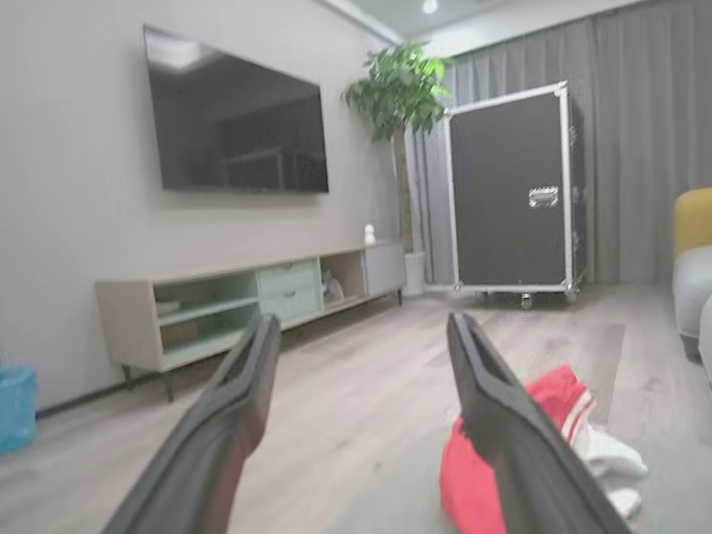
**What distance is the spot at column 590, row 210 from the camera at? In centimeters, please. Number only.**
343.9

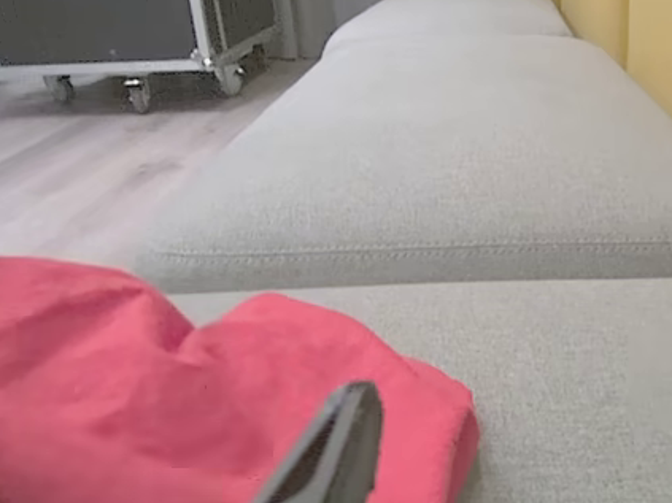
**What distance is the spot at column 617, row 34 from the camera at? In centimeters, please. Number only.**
160.8

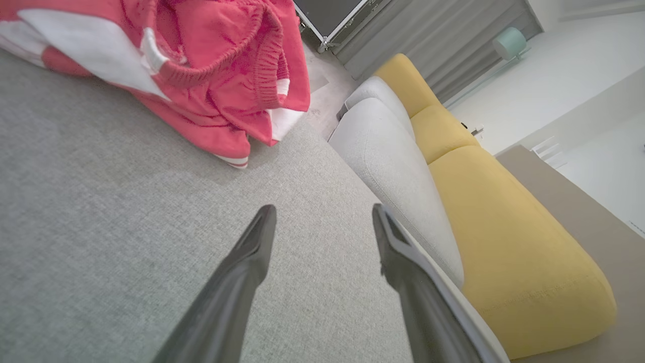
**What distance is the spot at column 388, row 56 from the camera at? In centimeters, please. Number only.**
324.1

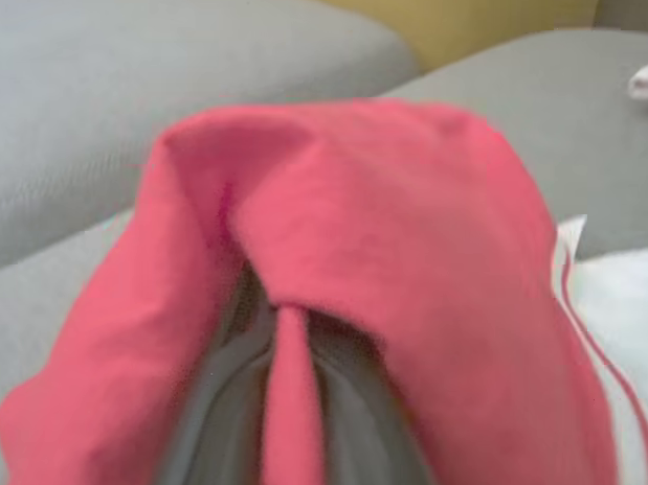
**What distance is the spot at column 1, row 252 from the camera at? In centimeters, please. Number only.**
39.6

